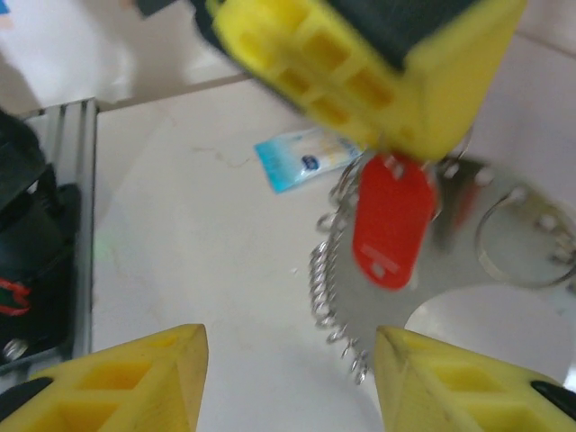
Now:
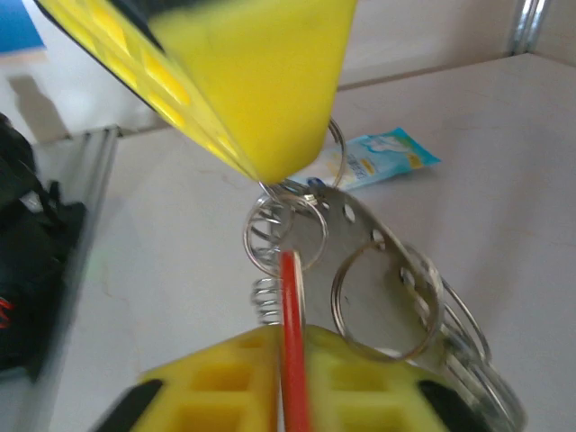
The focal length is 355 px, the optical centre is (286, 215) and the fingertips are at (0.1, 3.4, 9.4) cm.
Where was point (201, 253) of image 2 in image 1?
[207, 233]
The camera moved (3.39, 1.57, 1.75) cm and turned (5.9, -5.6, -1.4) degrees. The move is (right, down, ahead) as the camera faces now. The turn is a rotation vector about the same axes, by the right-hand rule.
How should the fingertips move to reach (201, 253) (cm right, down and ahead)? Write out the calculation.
In image 1: (207, 233)
Lens distortion: small
Without the rotation = (207, 233) rotated by (-5.9, 5.6, 1.4) degrees = (241, 268)
Disparity in x = 241 - 201 = 40 px
Pixels from centre = 241 - 286 = -45 px
Depth = (focal length * move right - pixels from centre * move ahead) / disparity = (355 * 3.39 - (-45) * 1.75) / 40 = (1203.45 - (-78.75)) / 40 = 1282.2 / 40 = 32.1 cm
Right of the camera = (x - centre x) * depth / focal length = (201 - 286) * 32.1 / 355 = -7.7 cm
Down from the camera = (y - centre y) * depth / focal length = (253 - 215) * 32.1 / 355 = 3.4 cm
From the fingertips = (right, down, depth) - fingertips = (-7.7, 3.4, 32.1) - (0.1, 3.4, 9.4) = (-7.8, 0.0, 22.7) cm
If I closed now, would that point be between the fingertips? no
